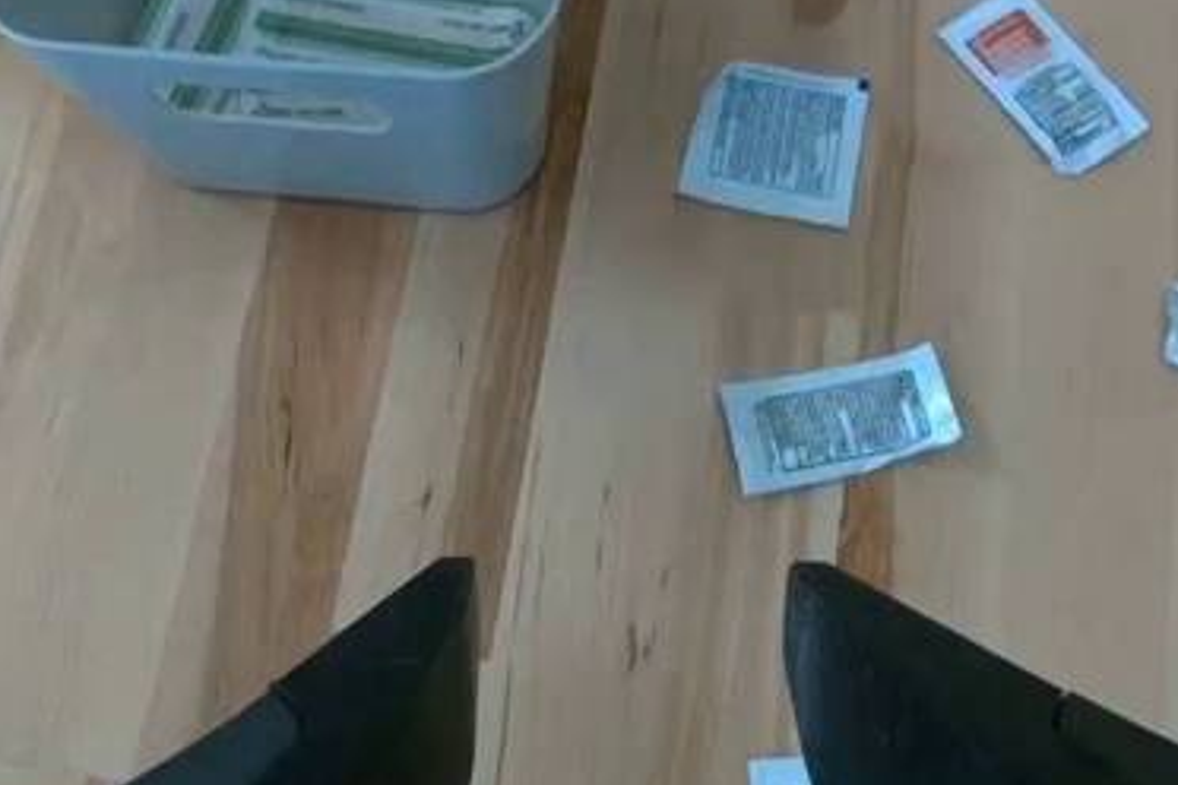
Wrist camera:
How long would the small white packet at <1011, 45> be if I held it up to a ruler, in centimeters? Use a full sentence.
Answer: The real-world length of the small white packet at <1011, 45> comes to approximately 6.3 centimeters.
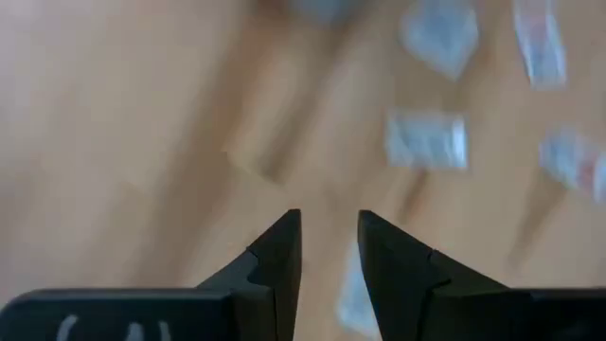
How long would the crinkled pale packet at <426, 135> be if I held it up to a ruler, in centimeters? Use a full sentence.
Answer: The real-world length of the crinkled pale packet at <426, 135> comes to approximately 6.4 centimeters.
